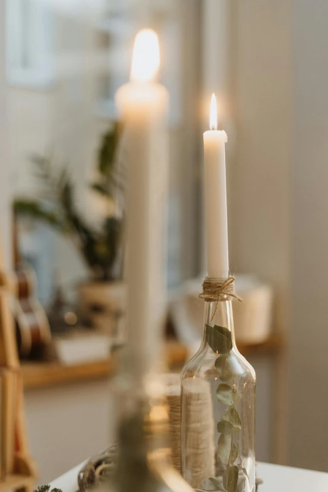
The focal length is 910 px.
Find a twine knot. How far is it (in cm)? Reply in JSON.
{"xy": [219, 290], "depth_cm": 94.7}
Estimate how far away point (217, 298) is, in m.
0.950
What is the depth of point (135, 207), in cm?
76.8
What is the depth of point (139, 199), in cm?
76.7
